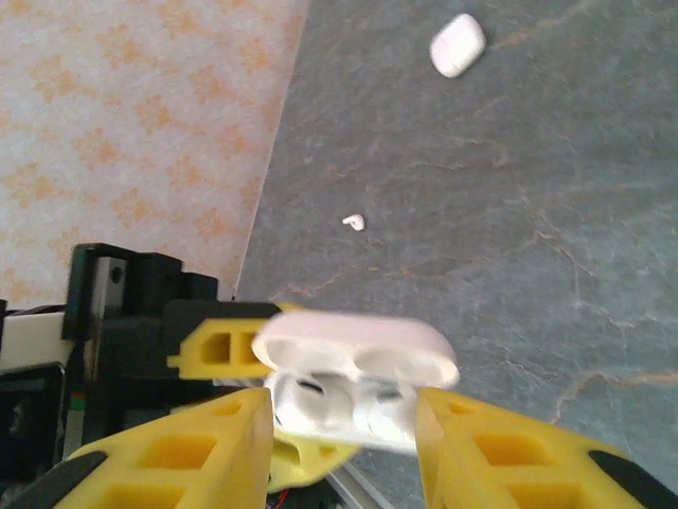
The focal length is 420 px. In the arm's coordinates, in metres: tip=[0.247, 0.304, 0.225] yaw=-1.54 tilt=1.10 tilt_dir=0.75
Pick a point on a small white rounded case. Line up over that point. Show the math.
Small white rounded case: at (346, 379)
Where the gripper would land: (661, 386)
Gap right in the image ~ -0.026 m
Gap up in the image ~ 0.006 m
Image right, in the arm's axes = (cos(yaw), sin(yaw)) = (cos(-1.54), sin(-1.54)) = (0.031, -1.000)
Image up, in the arm's axes = (-sin(yaw), cos(yaw)) = (1.000, 0.031)
Move = gap right * image right + gap up * image up = -0.026 * (0.031, -1.000) + 0.006 * (1.000, 0.031) = (0.005, 0.026) m
Goal = tip + move = (0.247, 0.304) + (0.005, 0.026) = (0.252, 0.330) m
Length of the move = sqrt(0.005**2 + 0.026**2) = 0.026 m
Lined up before moving (within 0.02 m)? 0.026 >= 0.02, so no
